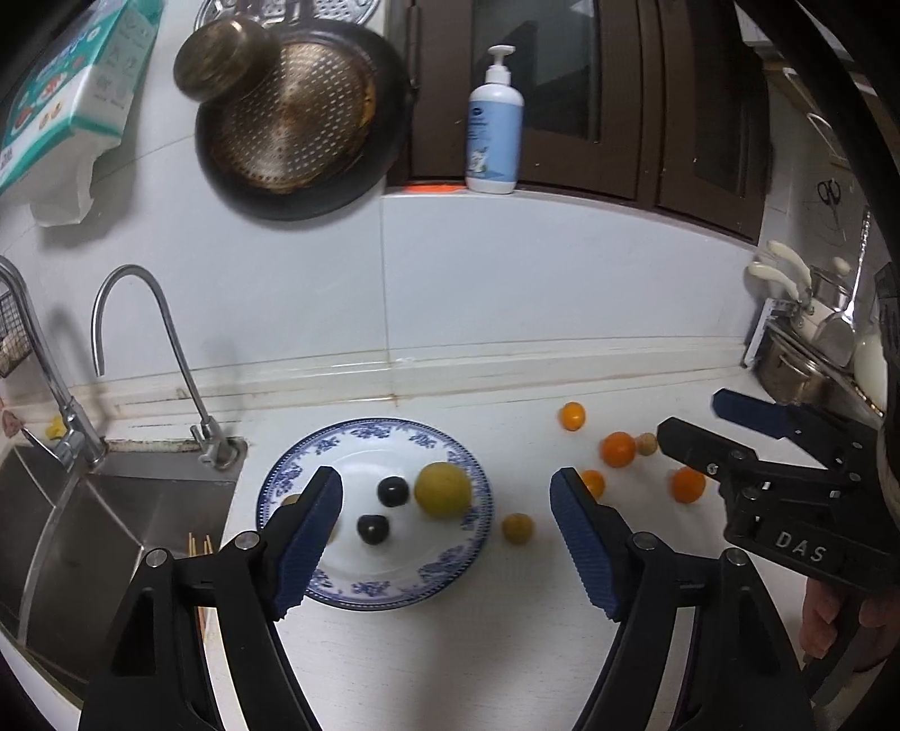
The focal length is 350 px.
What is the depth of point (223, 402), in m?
0.401
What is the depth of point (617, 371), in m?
0.486
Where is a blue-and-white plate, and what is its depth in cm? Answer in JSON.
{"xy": [423, 554], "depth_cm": 26.1}
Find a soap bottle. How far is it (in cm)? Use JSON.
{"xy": [495, 105], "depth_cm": 27.8}
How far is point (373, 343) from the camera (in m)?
0.413
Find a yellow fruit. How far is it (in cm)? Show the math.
Location: (442, 491)
Edge pixels: (414, 490), (471, 490)
Size in pixels = 471 - 414 = 57 px
Actual size ≈ 4.8 cm
Distance from the camera = focal length * actual size / size in pixels = 350 * 4.8 / 57 = 29.5 cm
